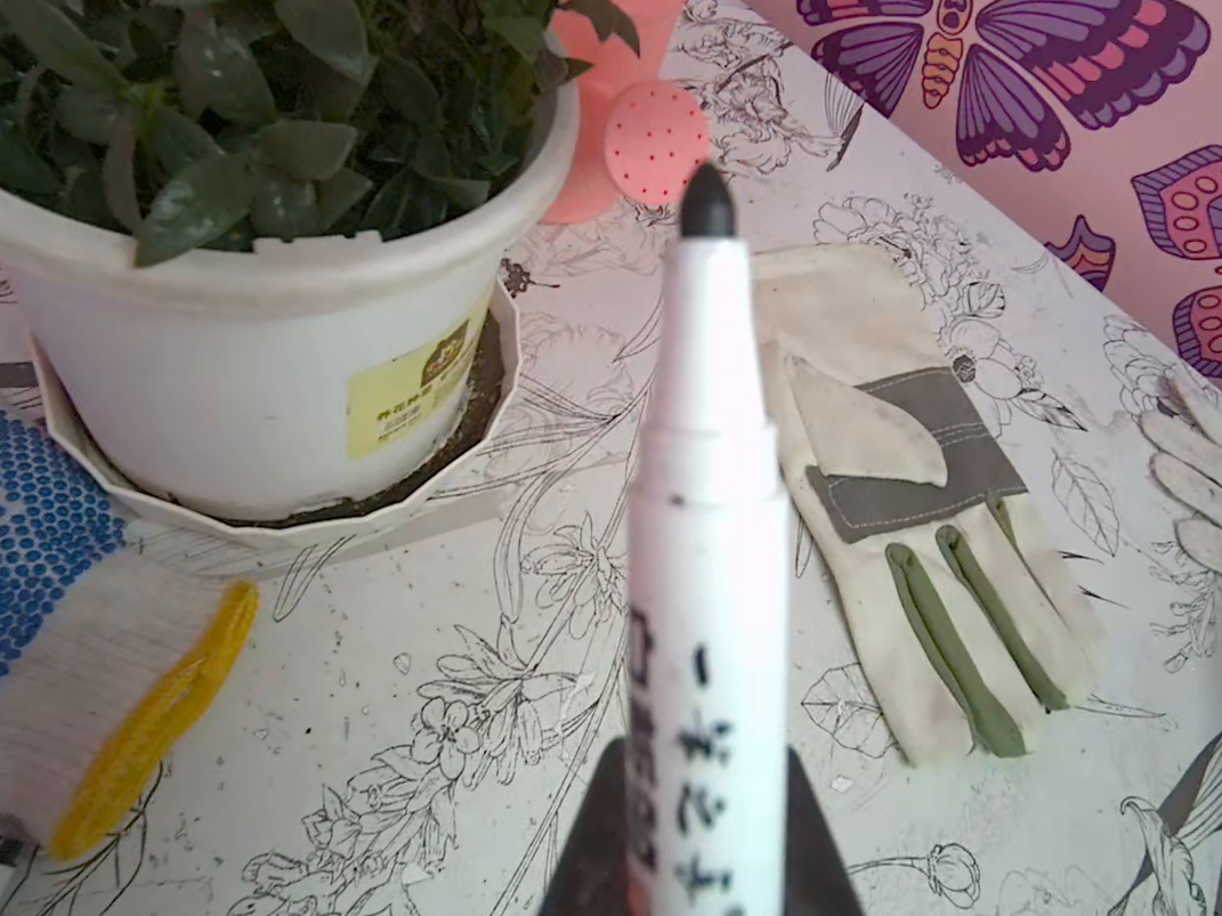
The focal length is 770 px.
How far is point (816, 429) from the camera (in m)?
0.371
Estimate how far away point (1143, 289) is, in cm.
57.6
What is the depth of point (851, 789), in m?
0.286
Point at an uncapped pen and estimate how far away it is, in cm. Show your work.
Location: (707, 512)
Edges: (628, 605), (791, 609)
Apparent size = √((791 - 628)² + (609 - 605)²) = 163 px
Real size ≈ 1.2 cm
Distance from the camera = focal length × real size / apparent size = 770 × 1.2 / 163 = 5.7 cm
